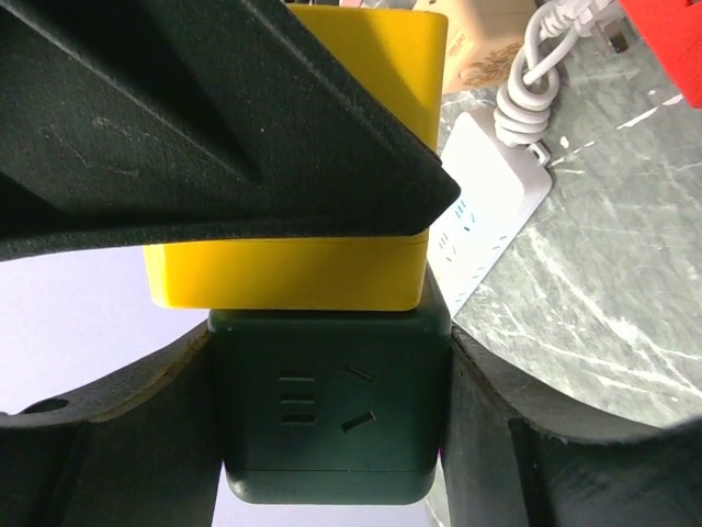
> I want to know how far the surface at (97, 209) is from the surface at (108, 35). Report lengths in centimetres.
2.7 cm.
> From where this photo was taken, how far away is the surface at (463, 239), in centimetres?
36.8 cm.
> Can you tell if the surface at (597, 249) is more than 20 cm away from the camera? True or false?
True.
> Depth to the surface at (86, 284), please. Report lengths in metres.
0.593 m.
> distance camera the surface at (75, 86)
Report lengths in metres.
0.069 m.
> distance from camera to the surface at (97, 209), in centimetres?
7.7 cm.
